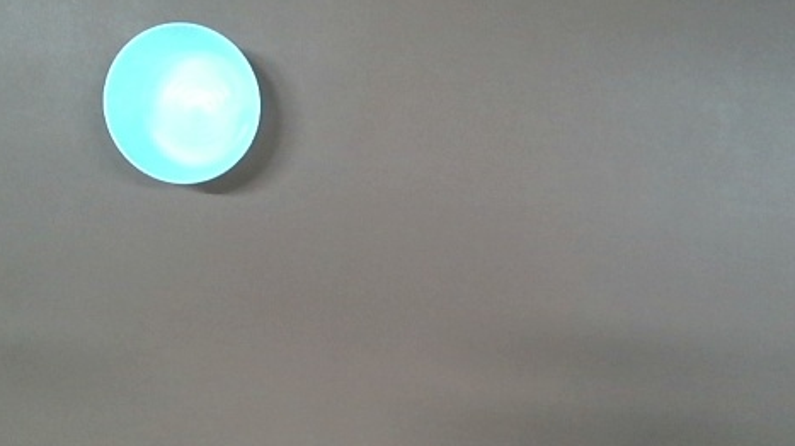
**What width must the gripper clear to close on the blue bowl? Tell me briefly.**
Probably around 12.0 cm.

